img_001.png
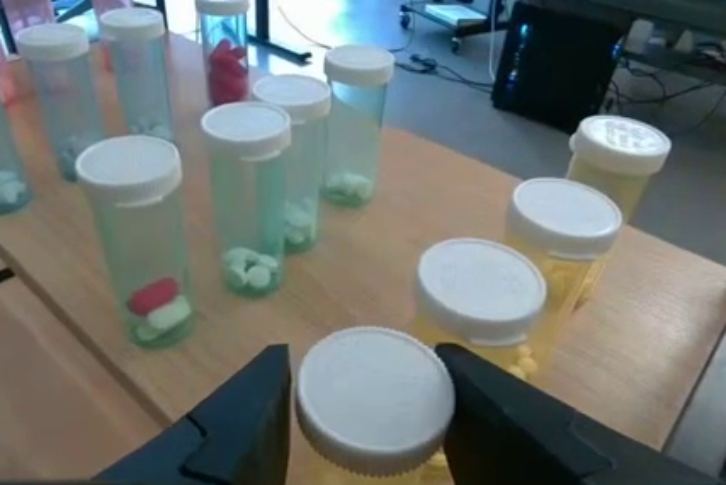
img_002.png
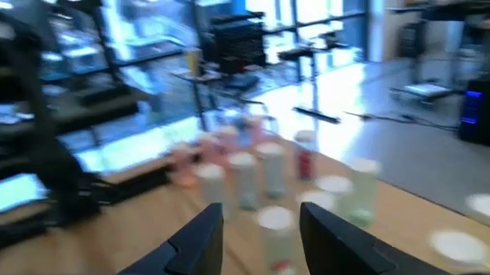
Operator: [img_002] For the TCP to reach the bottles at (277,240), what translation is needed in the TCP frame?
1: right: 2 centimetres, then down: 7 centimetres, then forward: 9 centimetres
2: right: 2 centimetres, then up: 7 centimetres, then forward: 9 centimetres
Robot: 1
